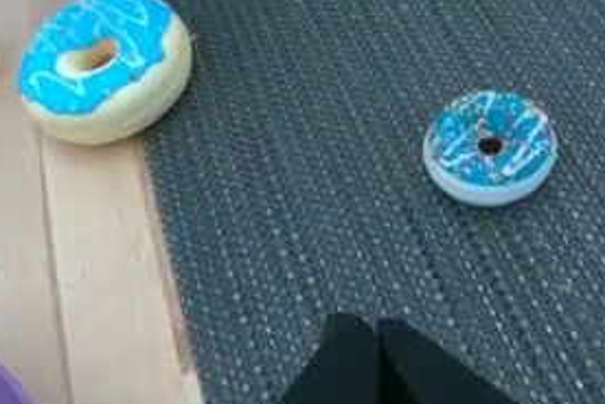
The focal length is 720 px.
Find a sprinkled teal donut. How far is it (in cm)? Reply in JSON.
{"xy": [489, 139], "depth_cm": 27.1}
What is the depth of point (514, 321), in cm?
24.5
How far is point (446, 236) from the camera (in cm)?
26.8
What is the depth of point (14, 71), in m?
0.371
